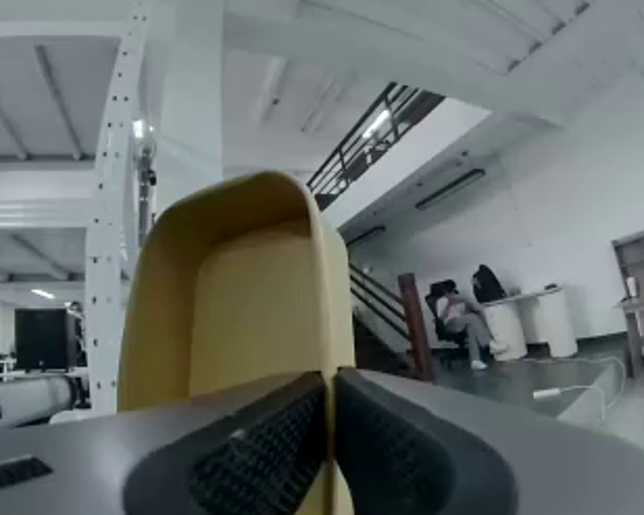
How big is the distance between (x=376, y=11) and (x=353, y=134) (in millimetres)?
3374

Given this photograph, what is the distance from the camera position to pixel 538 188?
3408 mm

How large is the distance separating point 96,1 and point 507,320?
189.09 inches

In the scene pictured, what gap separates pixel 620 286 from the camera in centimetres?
267.6

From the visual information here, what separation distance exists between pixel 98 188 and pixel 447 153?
3.446 metres

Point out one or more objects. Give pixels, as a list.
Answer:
- empty tan container (221, 282)

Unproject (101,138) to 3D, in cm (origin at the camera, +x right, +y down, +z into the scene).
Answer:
(-38.6, -19.5, 45.7)

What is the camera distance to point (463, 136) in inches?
113.34

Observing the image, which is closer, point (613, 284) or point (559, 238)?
point (613, 284)

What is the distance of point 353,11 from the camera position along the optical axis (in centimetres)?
159.1

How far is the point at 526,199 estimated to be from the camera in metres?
3.585

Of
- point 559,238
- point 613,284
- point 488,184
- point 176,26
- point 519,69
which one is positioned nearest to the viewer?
point 176,26

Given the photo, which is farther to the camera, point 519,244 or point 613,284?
point 519,244

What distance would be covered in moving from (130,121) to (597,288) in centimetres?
429.2

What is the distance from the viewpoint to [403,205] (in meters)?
5.335

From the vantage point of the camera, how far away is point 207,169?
101.1 centimetres

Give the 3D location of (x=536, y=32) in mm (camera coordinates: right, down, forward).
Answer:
(1707, -1729, 1795)

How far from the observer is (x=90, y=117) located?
0.814 m
